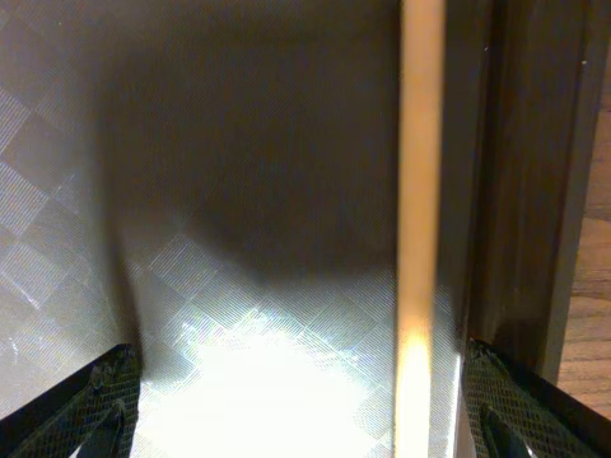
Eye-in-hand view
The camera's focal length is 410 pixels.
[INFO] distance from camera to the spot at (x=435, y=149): 91 millimetres
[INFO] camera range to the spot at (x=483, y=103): 90 millimetres
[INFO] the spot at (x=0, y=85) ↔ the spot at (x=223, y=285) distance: 63 millimetres
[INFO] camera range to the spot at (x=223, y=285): 98 millimetres
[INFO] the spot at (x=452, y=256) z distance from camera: 99 millimetres
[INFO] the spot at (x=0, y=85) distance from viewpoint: 84 millimetres
